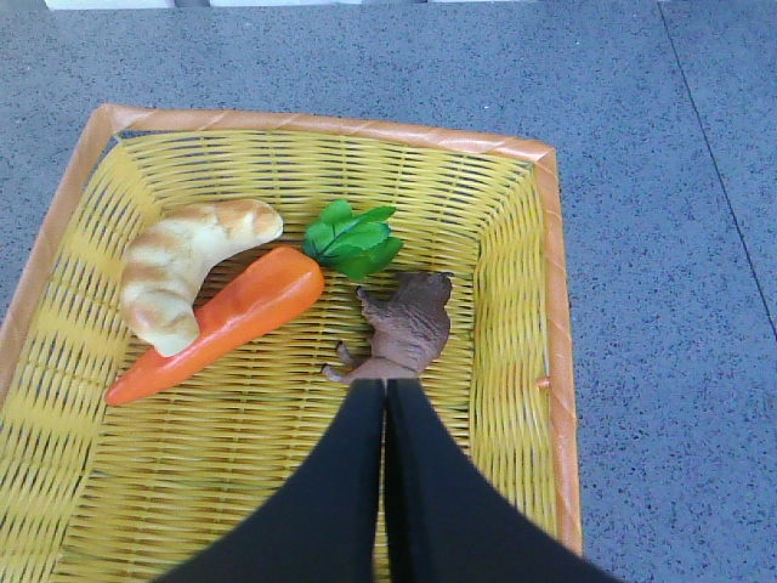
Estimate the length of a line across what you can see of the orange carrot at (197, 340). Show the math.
Physical span ≈ 14.4 cm
Edge pixels: (106, 401), (316, 261)
Span in pixels = √((316 − 106)² + (401 − 261)²) = 252 px
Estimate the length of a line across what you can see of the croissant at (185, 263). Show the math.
Physical span ≈ 10.2 cm
Edge pixels: (132, 329), (237, 199)
Span in pixels = √((237 − 132)² + (329 − 199)²) = 167 px
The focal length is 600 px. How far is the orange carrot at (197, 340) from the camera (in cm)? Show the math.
Depth = focal length × physical span / span in pixels = 600 × 14.4 / 252 = 34.3 cm
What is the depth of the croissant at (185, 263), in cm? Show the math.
Depth = focal length × physical span / span in pixels = 600 × 10.2 / 167 = 36.6 cm
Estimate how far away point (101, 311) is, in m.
0.35
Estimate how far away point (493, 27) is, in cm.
49.9
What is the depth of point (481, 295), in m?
0.39
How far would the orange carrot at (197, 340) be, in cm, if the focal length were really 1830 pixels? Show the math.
Depth = focal length × physical span / span in pixels = 1830 × 14.4 / 252 = 104.6 cm
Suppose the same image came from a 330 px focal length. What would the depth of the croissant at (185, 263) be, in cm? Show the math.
Depth = focal length × physical span / span in pixels = 330 × 10.2 / 167 = 20.2 cm
